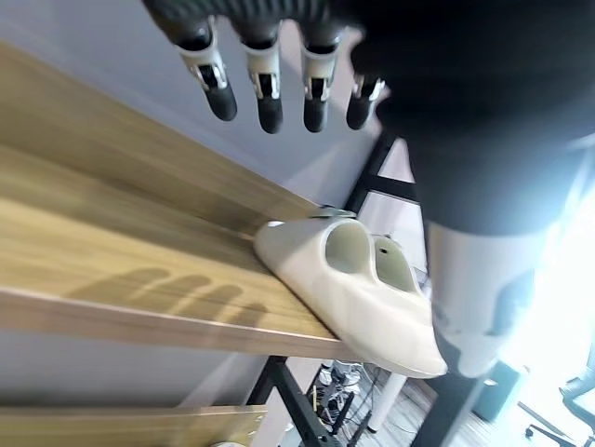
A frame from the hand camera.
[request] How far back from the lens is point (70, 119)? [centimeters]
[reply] about 16.2 centimeters
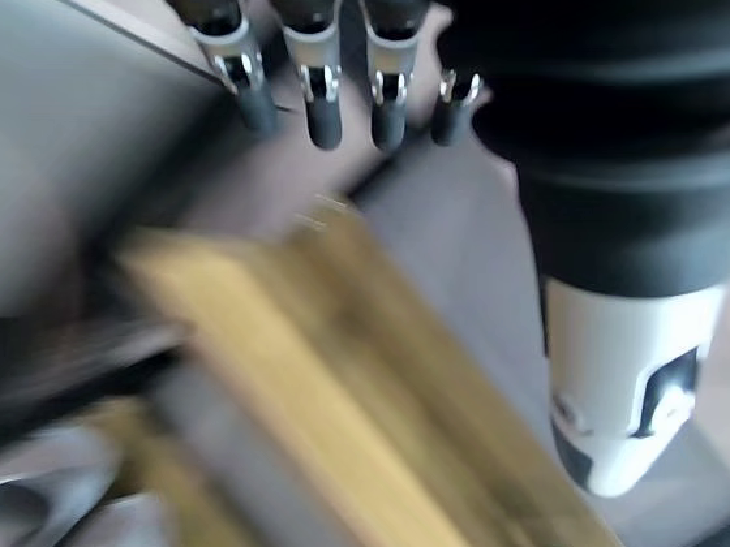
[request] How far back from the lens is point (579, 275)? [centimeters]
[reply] about 7.1 centimeters
